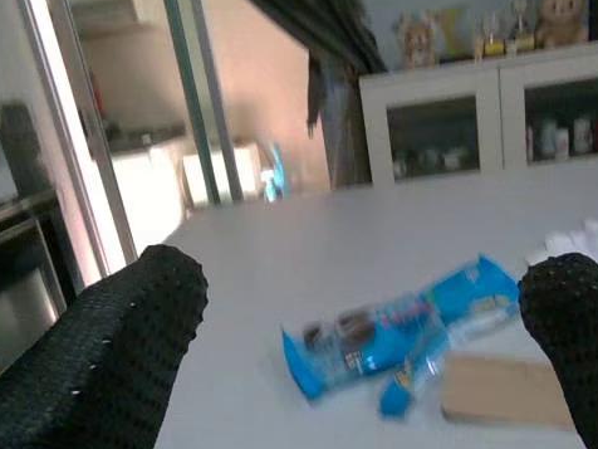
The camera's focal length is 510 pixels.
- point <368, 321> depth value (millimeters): 383
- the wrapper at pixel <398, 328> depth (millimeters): 369
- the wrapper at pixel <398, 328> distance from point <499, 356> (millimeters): 72
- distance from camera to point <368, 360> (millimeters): 355
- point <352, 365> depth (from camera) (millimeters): 355
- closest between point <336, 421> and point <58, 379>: point <58, 379>
